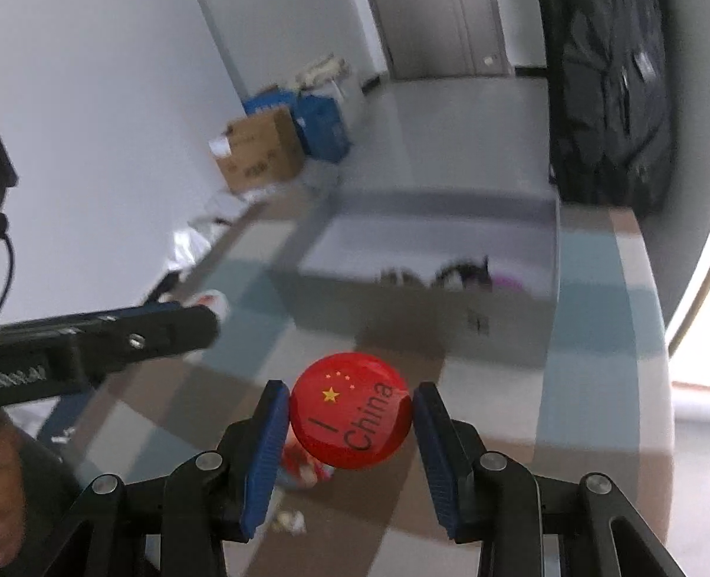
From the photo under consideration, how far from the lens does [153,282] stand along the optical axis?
41.77 inches

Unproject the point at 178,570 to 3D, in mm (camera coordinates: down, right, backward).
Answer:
(47, -30, -42)

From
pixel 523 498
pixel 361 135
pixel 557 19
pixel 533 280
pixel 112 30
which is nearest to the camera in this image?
pixel 523 498

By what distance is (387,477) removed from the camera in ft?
0.577

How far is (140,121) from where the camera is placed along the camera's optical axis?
2.969 ft

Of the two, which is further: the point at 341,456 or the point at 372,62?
the point at 372,62

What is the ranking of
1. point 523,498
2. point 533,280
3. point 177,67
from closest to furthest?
point 523,498 < point 533,280 < point 177,67

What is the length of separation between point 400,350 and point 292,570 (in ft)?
0.499

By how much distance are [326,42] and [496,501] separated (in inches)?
86.21

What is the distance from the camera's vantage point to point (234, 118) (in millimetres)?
1252

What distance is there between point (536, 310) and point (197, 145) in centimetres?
126.7

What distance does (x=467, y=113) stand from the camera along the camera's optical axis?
1.592 metres

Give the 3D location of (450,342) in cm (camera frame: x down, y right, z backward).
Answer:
(3.2, 5.6, -20.9)

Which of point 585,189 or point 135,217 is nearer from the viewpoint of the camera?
point 585,189

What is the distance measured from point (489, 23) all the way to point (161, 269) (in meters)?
2.272

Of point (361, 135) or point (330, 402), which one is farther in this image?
point (361, 135)

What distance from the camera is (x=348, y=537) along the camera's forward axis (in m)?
0.155

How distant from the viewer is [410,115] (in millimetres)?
1718

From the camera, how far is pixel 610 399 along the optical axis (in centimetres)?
16.4

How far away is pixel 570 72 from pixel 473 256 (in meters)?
0.293

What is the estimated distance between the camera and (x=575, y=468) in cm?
14.6

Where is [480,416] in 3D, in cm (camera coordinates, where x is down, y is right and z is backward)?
(7.1, 7.0, -18.6)

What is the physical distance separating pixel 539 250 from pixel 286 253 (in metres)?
0.182
